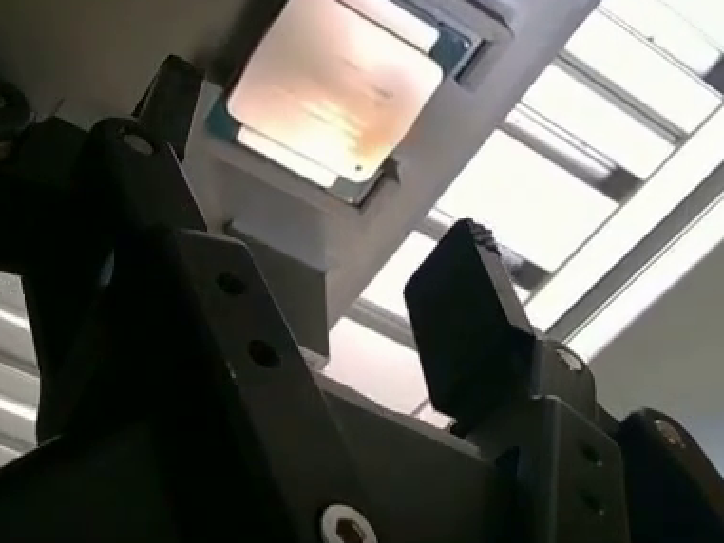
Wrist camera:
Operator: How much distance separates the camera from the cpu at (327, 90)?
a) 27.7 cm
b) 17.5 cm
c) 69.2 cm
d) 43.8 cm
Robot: b)
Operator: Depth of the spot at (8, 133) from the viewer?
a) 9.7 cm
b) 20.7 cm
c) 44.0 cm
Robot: a)
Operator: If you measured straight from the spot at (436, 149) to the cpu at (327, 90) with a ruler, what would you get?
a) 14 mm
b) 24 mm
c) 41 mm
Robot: c)
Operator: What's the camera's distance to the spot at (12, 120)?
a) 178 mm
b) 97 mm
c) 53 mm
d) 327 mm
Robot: b)
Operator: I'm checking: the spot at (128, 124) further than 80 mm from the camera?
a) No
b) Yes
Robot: b)
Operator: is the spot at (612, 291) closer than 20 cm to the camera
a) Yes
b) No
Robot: b)
